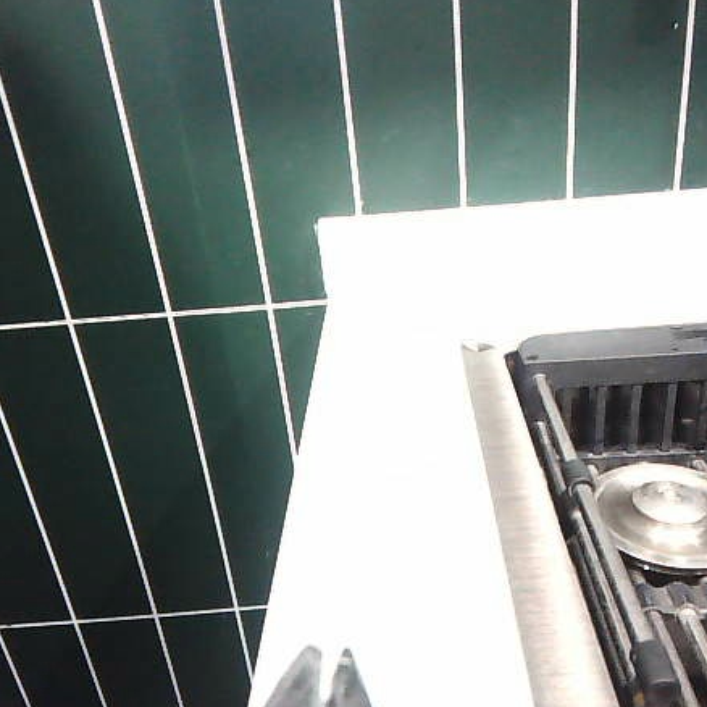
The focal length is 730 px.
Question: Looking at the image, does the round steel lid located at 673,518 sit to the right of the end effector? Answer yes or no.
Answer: Yes

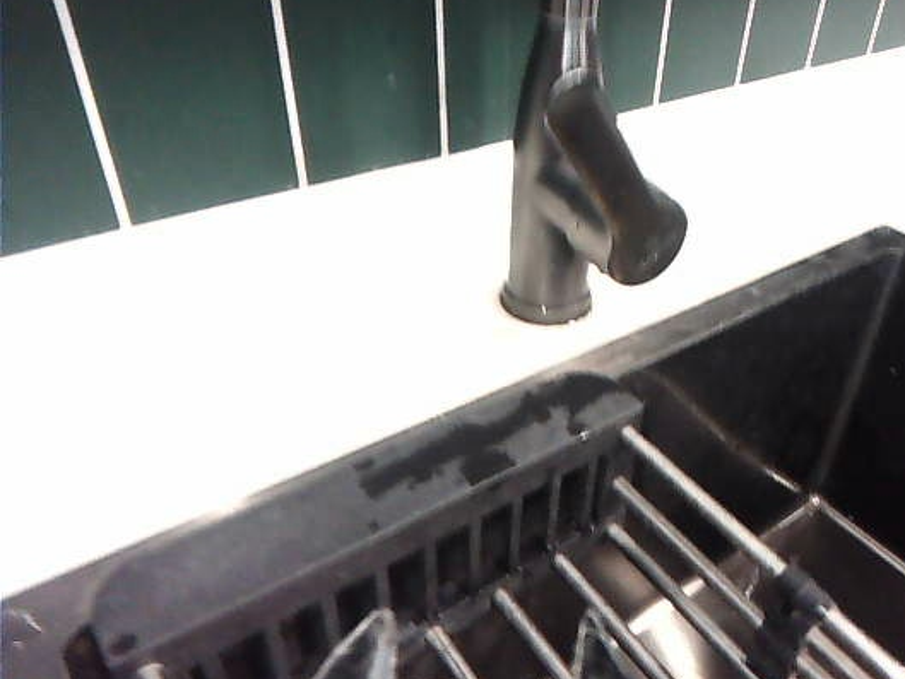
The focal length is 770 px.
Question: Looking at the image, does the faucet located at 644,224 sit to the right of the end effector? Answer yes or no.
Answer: Yes

